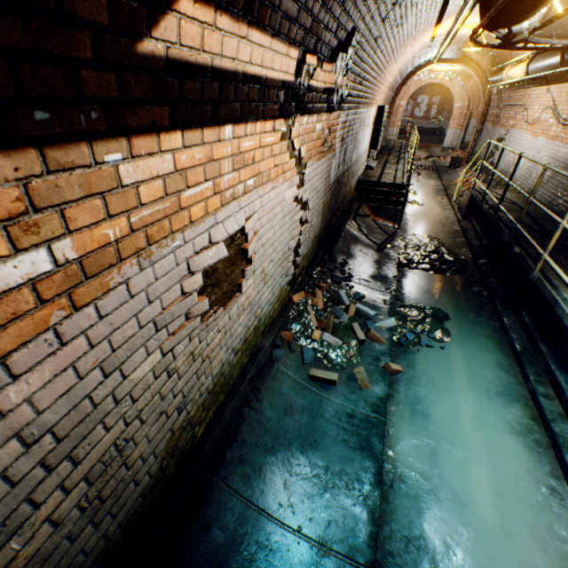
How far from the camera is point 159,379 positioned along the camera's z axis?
159 cm

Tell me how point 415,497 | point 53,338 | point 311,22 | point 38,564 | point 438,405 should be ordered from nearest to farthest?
point 53,338, point 38,564, point 311,22, point 415,497, point 438,405

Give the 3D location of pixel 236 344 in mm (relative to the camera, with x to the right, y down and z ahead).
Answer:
(-424, 542, 2533)

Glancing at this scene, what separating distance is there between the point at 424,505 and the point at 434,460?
453 millimetres

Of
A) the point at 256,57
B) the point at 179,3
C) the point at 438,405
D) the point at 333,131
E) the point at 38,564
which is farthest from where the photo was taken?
the point at 333,131

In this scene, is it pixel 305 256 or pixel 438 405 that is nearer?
pixel 438 405

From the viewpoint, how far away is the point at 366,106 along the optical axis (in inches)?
264

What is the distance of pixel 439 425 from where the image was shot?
3.11 metres

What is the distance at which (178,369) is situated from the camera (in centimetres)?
175

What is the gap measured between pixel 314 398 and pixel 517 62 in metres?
11.1

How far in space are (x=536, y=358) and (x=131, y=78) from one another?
5110 mm

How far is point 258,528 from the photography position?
83.2 inches

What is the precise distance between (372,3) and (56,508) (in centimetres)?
474

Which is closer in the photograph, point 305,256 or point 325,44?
point 325,44

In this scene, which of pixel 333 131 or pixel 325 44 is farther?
pixel 333 131

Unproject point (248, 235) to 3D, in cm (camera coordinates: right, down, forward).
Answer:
(-28, -37, 218)

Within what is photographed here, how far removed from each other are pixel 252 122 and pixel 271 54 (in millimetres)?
411

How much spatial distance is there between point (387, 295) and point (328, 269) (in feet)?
3.67

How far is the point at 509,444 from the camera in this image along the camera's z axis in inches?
117

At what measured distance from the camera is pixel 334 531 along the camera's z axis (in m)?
2.21

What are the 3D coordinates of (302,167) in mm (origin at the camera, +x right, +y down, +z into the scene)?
(202, -1297, 3156)

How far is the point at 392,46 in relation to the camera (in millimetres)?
5684

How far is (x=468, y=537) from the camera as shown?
7.58ft
